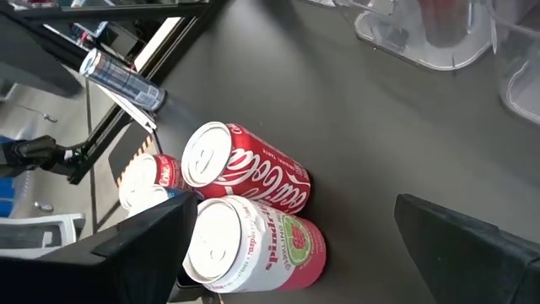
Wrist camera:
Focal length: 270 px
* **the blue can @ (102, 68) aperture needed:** 5 cm
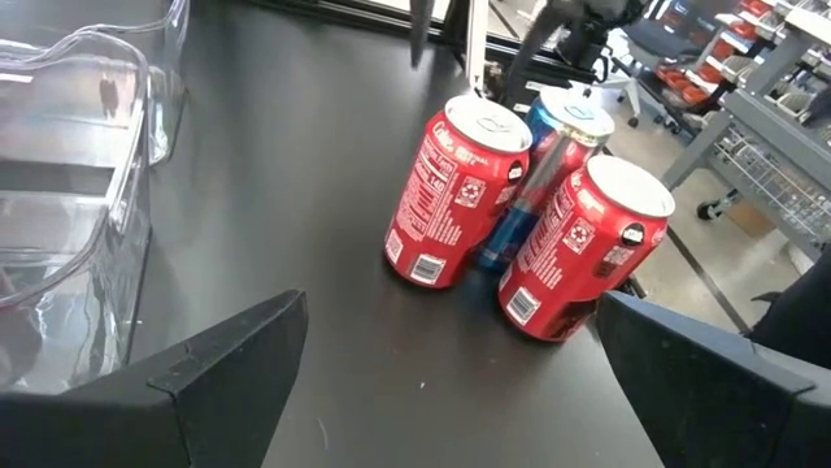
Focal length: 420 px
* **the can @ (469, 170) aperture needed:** 6 cm
